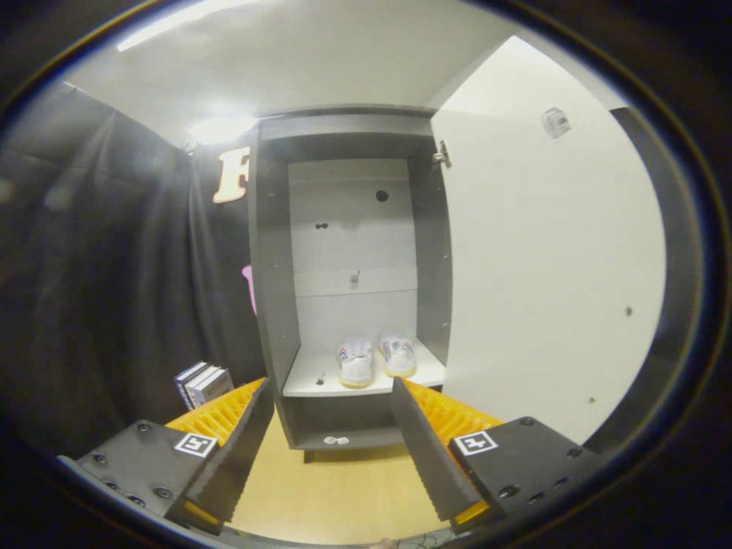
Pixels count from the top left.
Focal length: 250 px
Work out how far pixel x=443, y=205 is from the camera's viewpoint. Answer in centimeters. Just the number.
47.6
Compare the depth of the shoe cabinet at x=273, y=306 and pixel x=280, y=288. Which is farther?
pixel x=280, y=288
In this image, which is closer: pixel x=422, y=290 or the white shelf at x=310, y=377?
white shelf at x=310, y=377
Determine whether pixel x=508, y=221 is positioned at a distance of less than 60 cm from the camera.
Yes.
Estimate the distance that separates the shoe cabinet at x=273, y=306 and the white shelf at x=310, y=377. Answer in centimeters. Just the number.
18.7
